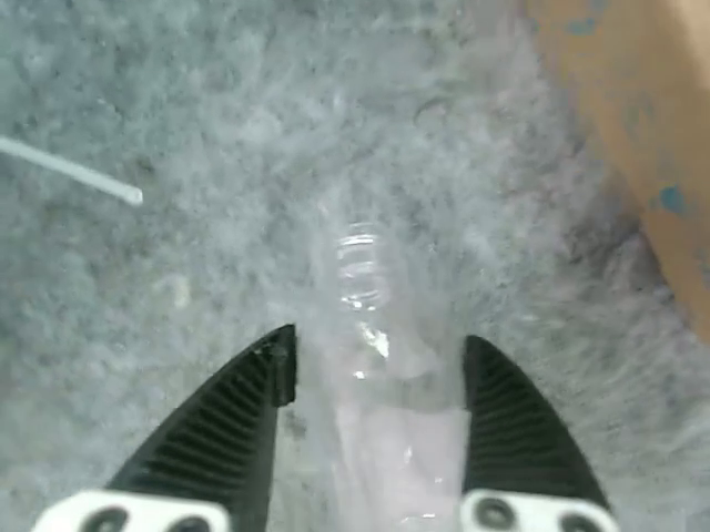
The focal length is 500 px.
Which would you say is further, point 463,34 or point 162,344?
point 162,344

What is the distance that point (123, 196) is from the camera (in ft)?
0.449

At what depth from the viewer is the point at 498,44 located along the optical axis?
12.9 cm

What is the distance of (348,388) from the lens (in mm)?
148

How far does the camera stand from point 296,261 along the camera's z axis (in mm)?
144

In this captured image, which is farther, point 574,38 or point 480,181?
point 480,181

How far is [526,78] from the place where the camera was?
5.20 inches

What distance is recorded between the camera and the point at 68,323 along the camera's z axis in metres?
0.148

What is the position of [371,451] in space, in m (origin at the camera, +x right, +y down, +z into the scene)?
(0.002, 0.056, 0.153)

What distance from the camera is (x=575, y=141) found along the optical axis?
138mm

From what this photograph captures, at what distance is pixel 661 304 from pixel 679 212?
0.051 m

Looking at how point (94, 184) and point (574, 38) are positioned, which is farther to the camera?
point (94, 184)

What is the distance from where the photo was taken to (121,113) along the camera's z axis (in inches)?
5.13

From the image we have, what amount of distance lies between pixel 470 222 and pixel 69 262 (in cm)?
11.5

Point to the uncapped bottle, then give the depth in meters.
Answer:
(383, 411), 0.149 meters

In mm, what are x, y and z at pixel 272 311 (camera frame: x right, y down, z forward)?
(-28, 13, 148)

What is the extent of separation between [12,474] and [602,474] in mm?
201
